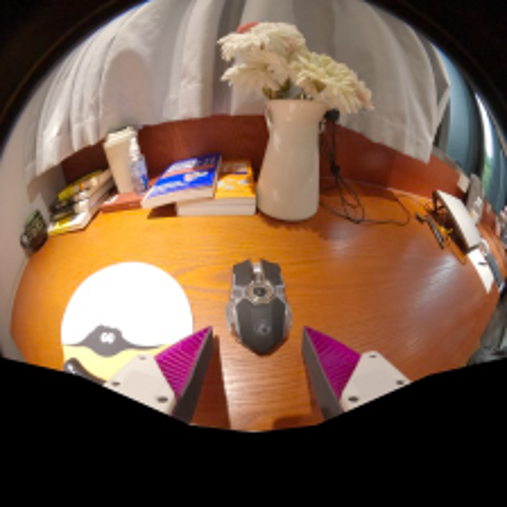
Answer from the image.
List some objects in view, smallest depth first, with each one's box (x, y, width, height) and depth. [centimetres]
black computer mouse: [226, 260, 66, 95]; 18.9 cm
round white mouse pad: [61, 263, 131, 92]; 21.4 cm
white paper cup: [104, 127, 34, 65]; 30.6 cm
white ceramic vase: [258, 100, 68, 122]; 31.8 cm
clear plastic bottle: [129, 138, 20, 57]; 33.7 cm
blue book: [140, 154, 82, 54]; 36.3 cm
orange book: [177, 158, 79, 57]; 38.5 cm

